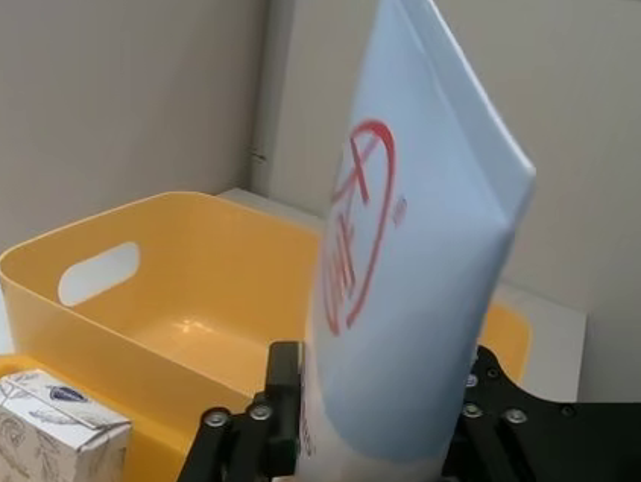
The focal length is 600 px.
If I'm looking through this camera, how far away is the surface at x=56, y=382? about 273 millimetres
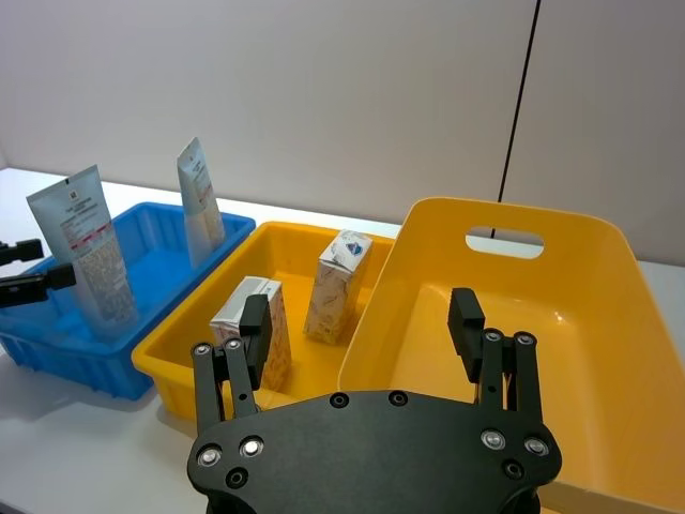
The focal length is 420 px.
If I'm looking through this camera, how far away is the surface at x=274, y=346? about 354 millimetres
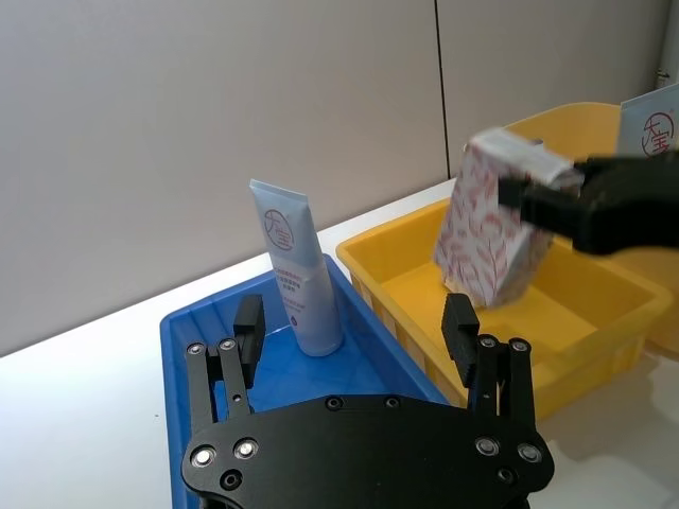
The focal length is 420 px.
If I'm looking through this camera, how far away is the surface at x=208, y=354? about 150 millimetres
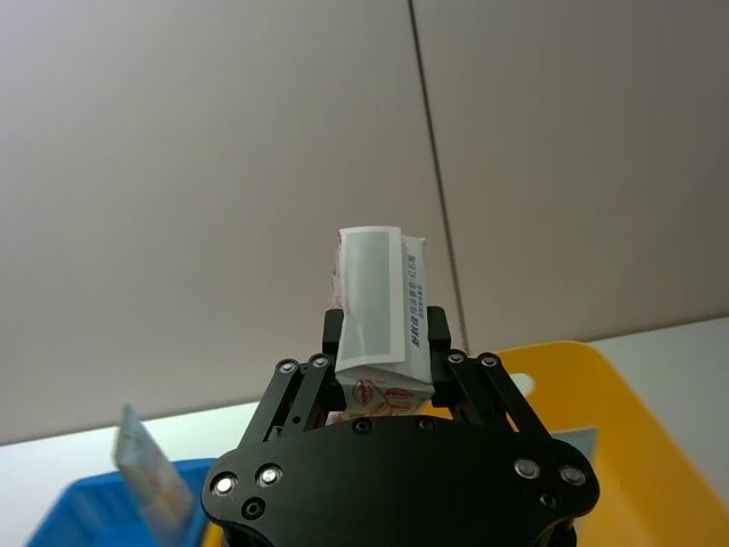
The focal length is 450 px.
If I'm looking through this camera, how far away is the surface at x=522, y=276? about 521 millimetres
